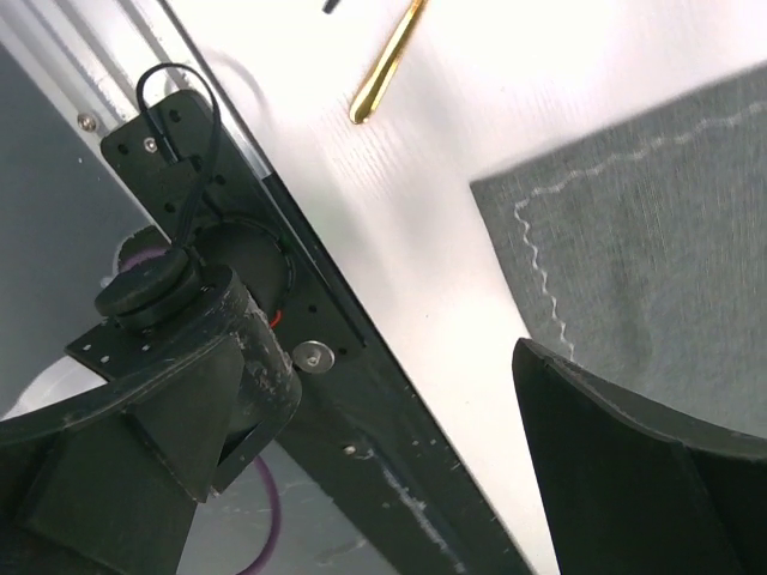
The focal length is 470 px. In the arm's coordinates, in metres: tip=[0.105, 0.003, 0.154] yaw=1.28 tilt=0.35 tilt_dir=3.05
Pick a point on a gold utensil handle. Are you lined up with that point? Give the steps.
Gold utensil handle: at (391, 60)
Going straight down, the gripper lands at: (402, 188)
Gap right in the picture ≈ -0.007 m
Gap up in the picture ≈ 0.068 m
Picture right, in the arm's axes = (cos(yaw), sin(yaw)) = (cos(1.28), sin(1.28)) = (0.287, 0.958)
Picture up, in the arm's axes = (-sin(yaw), cos(yaw)) = (-0.958, 0.287)
Move = gap right · picture right + gap up · picture up = -0.007 · (0.287, 0.958) + 0.068 · (-0.958, 0.287) = (-0.067, 0.013) m
New position = tip + move = (0.105, 0.003) + (-0.067, 0.013) = (0.038, 0.016) m
Distance to move = √((-0.067)² + 0.013²) = 0.068 m
Lined up (within 0.02 m)? 0.068 ≥ 0.02, so no
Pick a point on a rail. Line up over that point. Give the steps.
Rail: at (101, 62)
Going straight down, the gripper lands at: (402, 188)
Gap right in the picture ≈ -0.162 m
Gap up in the picture ≈ 0.066 m
Picture right, in the arm's axes = (cos(yaw), sin(yaw)) = (cos(1.28), sin(1.28)) = (0.287, 0.958)
Picture up, in the arm's axes = (-sin(yaw), cos(yaw)) = (-0.958, 0.287)
Move = gap right · picture right + gap up · picture up = -0.162 · (0.287, 0.958) + 0.066 · (-0.958, 0.287) = (-0.110, -0.136) m
New position = tip + move = (0.105, 0.003) + (-0.110, -0.136) = (-0.005, -0.133) m
Distance to move = √((-0.110)² + (-0.136)²) = 0.175 m
Already lined up (within 0.02 m)? 0.175 ≥ 0.02, so no
